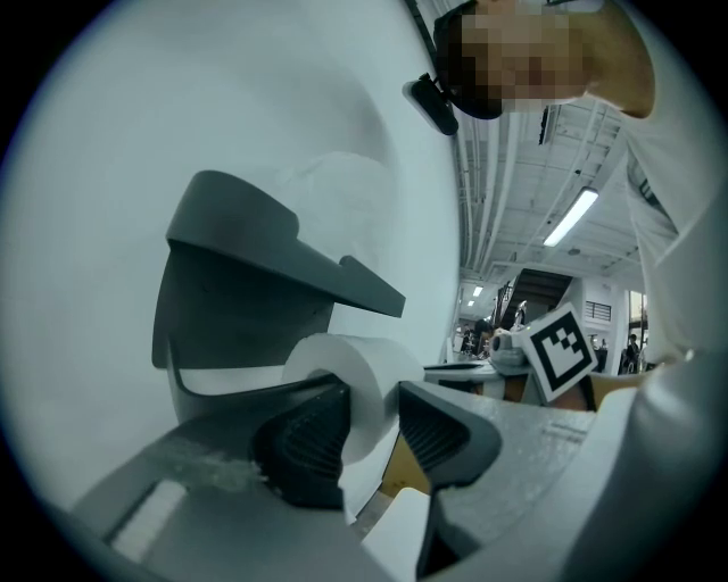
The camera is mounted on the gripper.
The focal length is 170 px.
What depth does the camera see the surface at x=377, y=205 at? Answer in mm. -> about 265 mm
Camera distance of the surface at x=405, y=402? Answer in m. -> about 0.086 m
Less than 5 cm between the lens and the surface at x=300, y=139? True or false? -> false
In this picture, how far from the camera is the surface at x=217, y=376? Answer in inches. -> about 4.2 in
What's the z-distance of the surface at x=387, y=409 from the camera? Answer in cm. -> about 8.6 cm
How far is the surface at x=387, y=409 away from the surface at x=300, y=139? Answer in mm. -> about 233 mm
